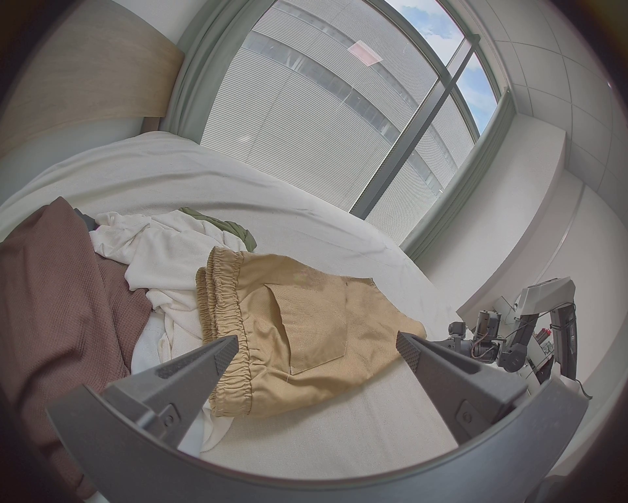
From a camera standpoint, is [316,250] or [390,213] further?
[390,213]

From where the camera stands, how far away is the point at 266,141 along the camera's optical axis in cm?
96.7

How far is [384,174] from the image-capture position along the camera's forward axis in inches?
50.18

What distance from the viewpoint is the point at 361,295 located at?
41.3 centimetres

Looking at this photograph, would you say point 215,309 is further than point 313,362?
No

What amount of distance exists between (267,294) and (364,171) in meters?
1.403

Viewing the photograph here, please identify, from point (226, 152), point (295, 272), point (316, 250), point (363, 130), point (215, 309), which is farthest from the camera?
point (363, 130)

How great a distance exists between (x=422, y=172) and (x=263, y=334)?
1740 millimetres

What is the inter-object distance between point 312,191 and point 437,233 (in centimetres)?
150.8

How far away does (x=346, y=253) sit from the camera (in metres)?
0.595

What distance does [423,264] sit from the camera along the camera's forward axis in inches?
72.03

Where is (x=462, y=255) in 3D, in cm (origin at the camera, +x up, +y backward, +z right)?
(-4.7, -148.7, 164.7)

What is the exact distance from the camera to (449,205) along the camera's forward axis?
147.0 centimetres

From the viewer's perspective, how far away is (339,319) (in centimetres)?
27.8

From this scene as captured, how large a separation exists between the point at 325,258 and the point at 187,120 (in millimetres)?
1083

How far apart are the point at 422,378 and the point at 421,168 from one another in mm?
1721

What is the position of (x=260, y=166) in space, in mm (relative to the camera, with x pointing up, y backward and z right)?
(575, -1047, -360)

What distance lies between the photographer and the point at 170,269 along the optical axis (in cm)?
16.5

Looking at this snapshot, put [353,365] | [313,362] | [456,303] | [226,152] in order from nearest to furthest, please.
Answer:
[313,362], [353,365], [226,152], [456,303]

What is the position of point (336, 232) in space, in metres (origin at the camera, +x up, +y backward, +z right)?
(0.080, -0.716, 0.097)

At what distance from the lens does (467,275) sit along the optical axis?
1422mm

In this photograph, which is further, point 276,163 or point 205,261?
point 276,163

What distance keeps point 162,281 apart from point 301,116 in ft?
3.969
